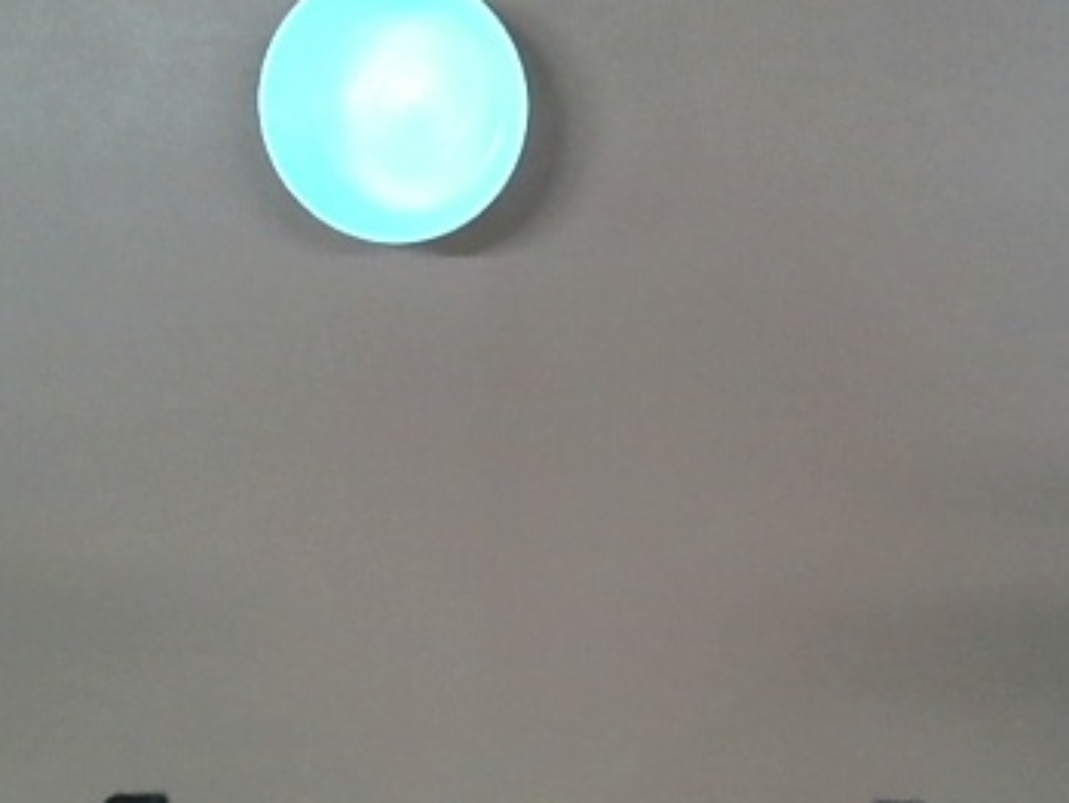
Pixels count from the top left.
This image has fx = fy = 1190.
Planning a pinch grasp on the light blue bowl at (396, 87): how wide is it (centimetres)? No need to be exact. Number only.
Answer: 12
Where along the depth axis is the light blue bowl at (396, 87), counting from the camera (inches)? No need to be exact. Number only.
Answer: 22
